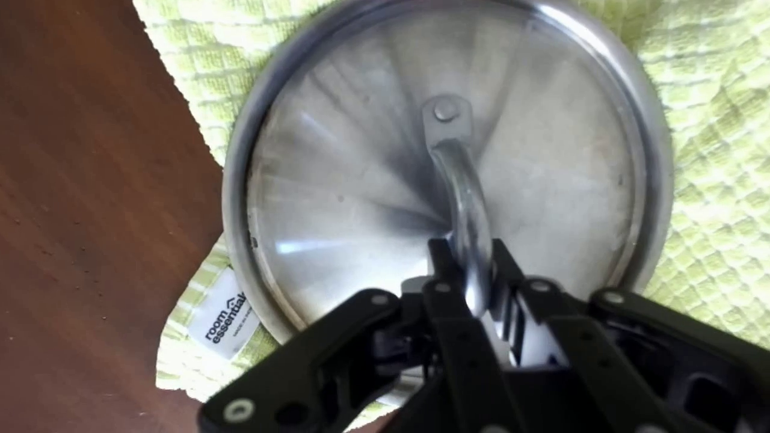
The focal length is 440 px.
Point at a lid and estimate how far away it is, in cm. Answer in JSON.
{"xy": [343, 214], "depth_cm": 18.9}
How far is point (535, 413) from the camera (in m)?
0.084
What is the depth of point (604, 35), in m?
0.170
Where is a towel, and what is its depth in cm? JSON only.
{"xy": [699, 41], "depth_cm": 16.6}
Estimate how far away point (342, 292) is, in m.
0.200
